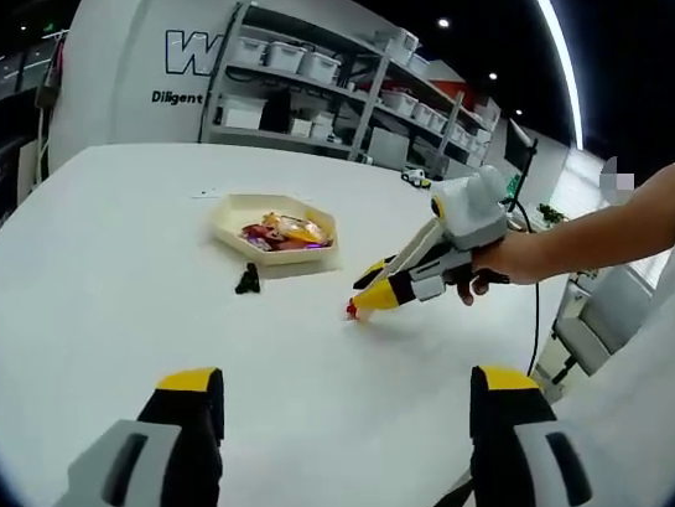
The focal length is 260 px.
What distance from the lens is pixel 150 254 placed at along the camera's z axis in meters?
0.28

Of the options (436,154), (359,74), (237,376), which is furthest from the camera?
(436,154)

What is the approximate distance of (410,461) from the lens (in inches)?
6.21

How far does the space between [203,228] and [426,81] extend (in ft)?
10.69

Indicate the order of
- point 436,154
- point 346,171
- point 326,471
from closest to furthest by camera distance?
point 326,471 → point 346,171 → point 436,154

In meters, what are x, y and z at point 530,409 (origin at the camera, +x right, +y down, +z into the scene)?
(0.067, 0.055, 0.061)

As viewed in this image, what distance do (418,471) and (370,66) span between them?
3.42 meters

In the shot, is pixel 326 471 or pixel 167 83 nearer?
pixel 326 471

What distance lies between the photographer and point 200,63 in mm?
1745

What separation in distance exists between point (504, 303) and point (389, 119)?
3342 millimetres

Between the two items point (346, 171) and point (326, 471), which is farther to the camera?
point (346, 171)

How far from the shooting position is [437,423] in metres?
0.20

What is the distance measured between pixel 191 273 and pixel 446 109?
171.58 inches

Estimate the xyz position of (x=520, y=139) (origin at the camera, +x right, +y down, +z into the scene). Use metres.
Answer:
(1.527, -0.967, 1.650)

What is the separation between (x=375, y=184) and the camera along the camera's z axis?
101.7 centimetres

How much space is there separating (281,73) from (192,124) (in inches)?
39.83

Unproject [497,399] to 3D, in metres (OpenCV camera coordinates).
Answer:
(0.058, 0.053, 0.071)

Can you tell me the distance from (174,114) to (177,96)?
188mm

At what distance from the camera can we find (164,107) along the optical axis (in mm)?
1779

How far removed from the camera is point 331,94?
8.275 feet

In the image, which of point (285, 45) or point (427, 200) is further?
point (285, 45)

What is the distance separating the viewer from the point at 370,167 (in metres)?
1.38

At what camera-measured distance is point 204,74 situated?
72.61 inches
